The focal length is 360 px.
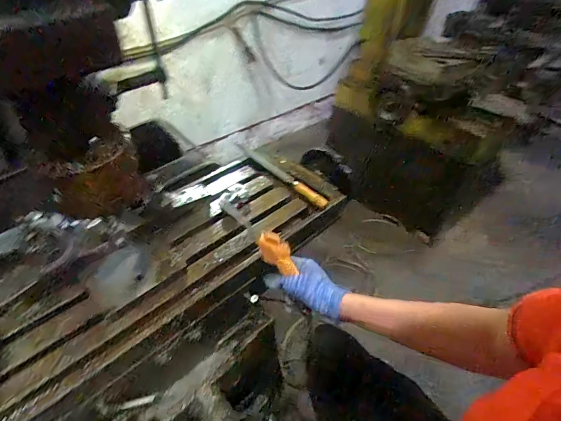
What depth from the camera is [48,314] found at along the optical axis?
481 mm

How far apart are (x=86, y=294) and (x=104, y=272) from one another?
3.9 cm

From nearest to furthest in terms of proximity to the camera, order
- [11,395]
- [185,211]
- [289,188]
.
[11,395], [185,211], [289,188]

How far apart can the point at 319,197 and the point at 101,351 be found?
43.0cm

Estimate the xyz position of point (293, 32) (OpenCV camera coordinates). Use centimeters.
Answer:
(6.5, -97.5, 197.1)

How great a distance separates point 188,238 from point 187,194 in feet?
0.29

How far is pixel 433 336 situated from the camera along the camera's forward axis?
475 mm

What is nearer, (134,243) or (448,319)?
(448,319)

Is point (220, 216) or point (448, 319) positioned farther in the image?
point (220, 216)

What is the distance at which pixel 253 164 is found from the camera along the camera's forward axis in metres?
0.77

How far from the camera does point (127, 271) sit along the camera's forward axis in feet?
1.76

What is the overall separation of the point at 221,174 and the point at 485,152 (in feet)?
1.58

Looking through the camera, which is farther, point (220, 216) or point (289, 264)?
point (220, 216)

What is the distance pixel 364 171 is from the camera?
0.82 meters

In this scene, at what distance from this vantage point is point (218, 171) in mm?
758

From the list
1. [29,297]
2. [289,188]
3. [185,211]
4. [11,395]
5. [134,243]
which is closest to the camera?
[11,395]

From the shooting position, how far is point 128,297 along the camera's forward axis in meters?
0.52

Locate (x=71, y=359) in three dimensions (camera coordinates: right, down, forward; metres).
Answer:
(-0.275, 0.195, 0.461)

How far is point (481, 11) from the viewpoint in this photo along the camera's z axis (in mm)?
373

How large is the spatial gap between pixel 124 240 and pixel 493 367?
0.53m

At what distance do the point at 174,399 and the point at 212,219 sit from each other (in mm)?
302

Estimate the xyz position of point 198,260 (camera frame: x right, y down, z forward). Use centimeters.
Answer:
(-13.5, 8.2, 58.5)

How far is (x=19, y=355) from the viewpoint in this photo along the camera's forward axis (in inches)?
17.42
